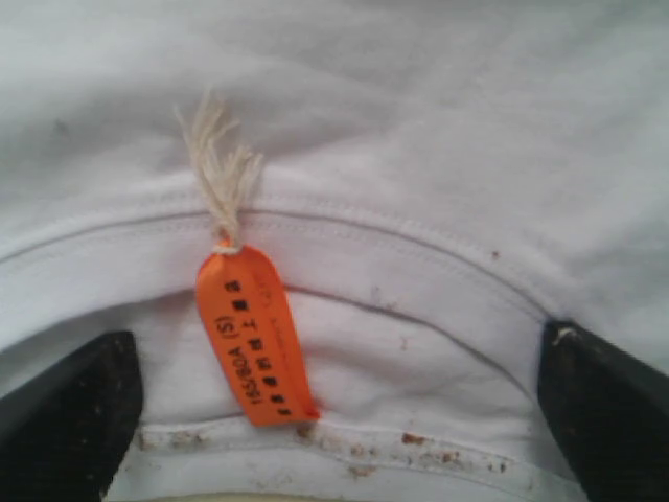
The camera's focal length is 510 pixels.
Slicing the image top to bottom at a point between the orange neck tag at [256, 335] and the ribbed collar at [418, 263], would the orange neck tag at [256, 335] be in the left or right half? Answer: Left.
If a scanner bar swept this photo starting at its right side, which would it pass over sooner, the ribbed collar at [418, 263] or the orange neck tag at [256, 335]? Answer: The ribbed collar.
